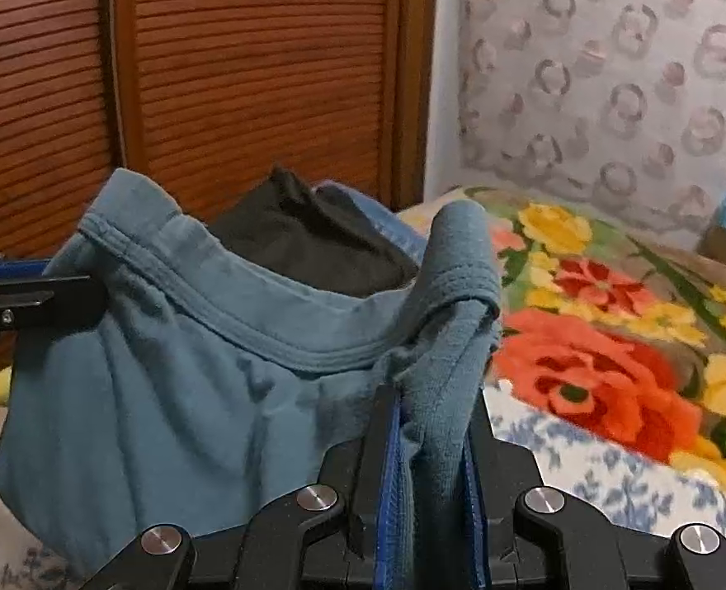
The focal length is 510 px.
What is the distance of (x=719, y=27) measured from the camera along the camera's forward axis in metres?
1.27

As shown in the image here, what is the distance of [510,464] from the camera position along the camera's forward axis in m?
0.09

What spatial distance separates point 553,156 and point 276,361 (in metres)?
2.06

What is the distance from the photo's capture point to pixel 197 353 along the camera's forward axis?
0.17 meters

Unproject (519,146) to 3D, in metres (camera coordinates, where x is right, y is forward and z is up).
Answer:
(0.663, 2.042, 0.637)

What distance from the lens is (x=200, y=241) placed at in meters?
0.18

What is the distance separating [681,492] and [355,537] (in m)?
0.32

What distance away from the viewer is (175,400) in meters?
0.16

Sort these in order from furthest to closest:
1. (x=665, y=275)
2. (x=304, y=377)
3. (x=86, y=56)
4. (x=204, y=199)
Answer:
(x=665, y=275) → (x=204, y=199) → (x=86, y=56) → (x=304, y=377)

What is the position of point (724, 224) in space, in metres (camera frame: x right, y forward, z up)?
(1.277, 1.463, 0.242)

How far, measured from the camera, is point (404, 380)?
0.382 ft

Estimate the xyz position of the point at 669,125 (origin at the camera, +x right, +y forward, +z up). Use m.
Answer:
(1.130, 1.568, 0.628)

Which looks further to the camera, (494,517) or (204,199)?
(204,199)

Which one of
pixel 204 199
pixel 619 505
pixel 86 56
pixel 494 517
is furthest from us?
pixel 204 199

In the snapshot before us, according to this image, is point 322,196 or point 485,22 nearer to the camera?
point 322,196

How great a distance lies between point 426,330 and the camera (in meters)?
0.13

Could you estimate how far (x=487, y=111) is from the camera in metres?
2.07

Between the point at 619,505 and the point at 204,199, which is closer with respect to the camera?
the point at 619,505

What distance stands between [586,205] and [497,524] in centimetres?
211.3

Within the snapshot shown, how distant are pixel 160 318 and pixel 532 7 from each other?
2067 millimetres

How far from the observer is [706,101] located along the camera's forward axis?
142.8 centimetres

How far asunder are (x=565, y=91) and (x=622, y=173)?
15.91 inches

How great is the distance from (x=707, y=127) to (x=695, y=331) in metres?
1.06
